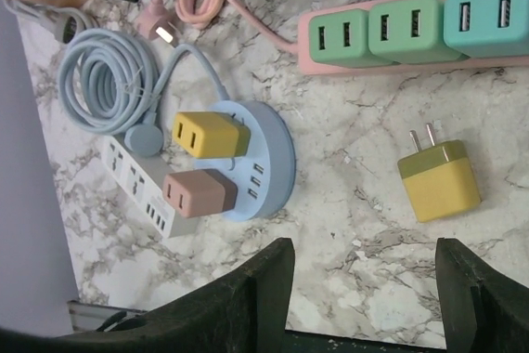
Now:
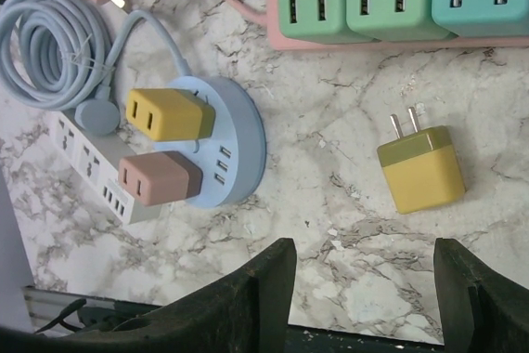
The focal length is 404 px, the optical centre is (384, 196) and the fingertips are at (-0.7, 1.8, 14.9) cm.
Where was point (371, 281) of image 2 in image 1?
[393, 290]
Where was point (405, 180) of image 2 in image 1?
[423, 191]
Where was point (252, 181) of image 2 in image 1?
[283, 196]
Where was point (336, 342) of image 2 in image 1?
[359, 350]
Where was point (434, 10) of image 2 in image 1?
[446, 34]
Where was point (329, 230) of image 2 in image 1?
[354, 241]
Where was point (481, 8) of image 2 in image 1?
[486, 31]
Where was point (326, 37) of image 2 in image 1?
[351, 61]
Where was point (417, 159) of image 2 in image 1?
[434, 171]
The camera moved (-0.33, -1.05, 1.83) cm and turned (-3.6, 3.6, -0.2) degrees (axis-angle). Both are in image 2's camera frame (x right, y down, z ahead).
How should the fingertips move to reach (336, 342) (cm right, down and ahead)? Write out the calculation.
Same point in image 1: (359, 350)
Lens distortion: small
Corrected for the turn = (359, 350) rotated by (3.6, -3.6, 0.2) degrees = (334, 322)
Shift in y = 322 − 342 = -20 px
Pixels from centre = 322 − 196 = 126 px
Depth = (focal length × move down − pixels from centre × move ahead) ÷ shift = (404 × (-1.05) − 126 × 1.83) ÷ (-20) = (-424.2 − 230.58) ÷ (-20) = -654.78 ÷ (-20) = 32.7 cm
Right of the camera = (x − centre x) × depth ÷ focal length = (336 − 384) × 32.7 ÷ 404 = -3.9 cm
Down from the camera = (y − centre y) × depth ÷ focal length = (342 − 196) × 32.7 ÷ 404 = 11.8 cm
Offset = (right, down, depth) − fingertips = (-3.9, 11.8, 32.7) − (-0.7, 1.8, 14.9) = (-3.2, 10.0, 17.8) cm
Between the fingers? no
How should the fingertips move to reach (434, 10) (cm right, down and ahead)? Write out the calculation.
Same point in image 1: (446, 34)
Lens distortion: small
Corrected for the turn = (446, 34) rotated by (3.6, -3.6, 0.2) degrees = (422, 5)
Shift in x = 422 − 434 = -12 px
Pixels from centre = 422 − 384 = 38 px
Depth = (focal length × move right − pixels from centre × move ahead) ÷ shift = (404 × (-0.33) − 38 × 1.83) ÷ (-12) = (-133.32 − 69.54) ÷ (-12) = -202.86 ÷ (-12) = 16.9 cm
Right of the camera = (x − centre x) × depth ÷ focal length = (434 − 384) × 16.9 ÷ 404 = 2.1 cm
Down from the camera = (y − centre y) × depth ÷ focal length = (10 − 196) × 16.9 ÷ 404 = -7.8 cm
Offset = (right, down, depth) − fingertips = (2.1, -7.8, 16.9) − (-0.7, 1.8, 14.9) = (2.8, -9.6, 2.0) cm
Between the fingers? no
